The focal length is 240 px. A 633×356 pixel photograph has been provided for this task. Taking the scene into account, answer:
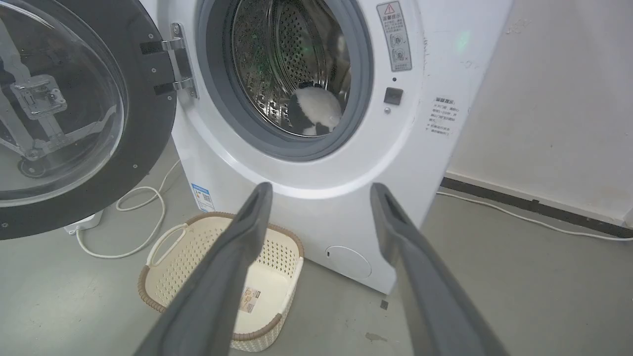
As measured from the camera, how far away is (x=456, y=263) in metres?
0.71

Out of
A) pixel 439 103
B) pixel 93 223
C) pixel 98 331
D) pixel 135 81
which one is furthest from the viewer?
pixel 93 223

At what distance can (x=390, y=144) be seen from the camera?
1.330 ft

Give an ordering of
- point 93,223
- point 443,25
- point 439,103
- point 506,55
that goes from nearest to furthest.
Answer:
point 443,25, point 439,103, point 506,55, point 93,223

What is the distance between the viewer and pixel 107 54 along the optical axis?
37.4 cm

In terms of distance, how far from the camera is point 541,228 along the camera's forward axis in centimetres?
81.5

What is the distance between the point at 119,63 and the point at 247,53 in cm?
26.0

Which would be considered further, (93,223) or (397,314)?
(93,223)

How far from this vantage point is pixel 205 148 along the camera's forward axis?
0.60 metres

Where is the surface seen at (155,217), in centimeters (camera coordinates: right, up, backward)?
(-55.0, -7.5, -81.1)

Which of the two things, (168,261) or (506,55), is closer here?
(168,261)

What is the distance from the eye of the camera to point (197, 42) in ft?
1.52

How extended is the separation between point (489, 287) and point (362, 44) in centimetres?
69.9

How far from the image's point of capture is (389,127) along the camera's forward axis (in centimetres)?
39.2

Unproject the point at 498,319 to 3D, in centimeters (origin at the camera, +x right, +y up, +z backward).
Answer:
(45.5, -31.4, -59.5)

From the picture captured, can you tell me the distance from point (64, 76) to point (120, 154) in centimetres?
14.4

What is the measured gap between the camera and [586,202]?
770 millimetres

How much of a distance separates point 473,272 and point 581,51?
0.65 metres

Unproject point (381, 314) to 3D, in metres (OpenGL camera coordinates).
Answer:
(0.159, -0.299, -0.604)

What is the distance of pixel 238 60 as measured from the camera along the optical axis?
0.55 meters

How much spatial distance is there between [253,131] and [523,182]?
903 millimetres

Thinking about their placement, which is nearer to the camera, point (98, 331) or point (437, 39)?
point (437, 39)

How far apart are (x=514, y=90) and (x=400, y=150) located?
60.1 centimetres
